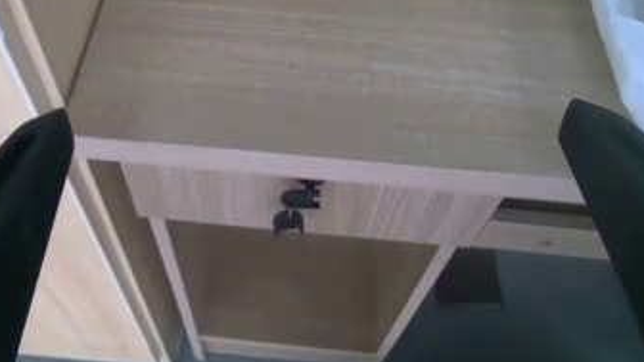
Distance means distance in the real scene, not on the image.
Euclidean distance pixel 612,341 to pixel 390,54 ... 85.9 cm
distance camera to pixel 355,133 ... 42.3 cm
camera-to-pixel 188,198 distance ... 48.5 cm
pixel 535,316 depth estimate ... 111.8 cm
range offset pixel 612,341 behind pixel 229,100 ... 68.9 cm
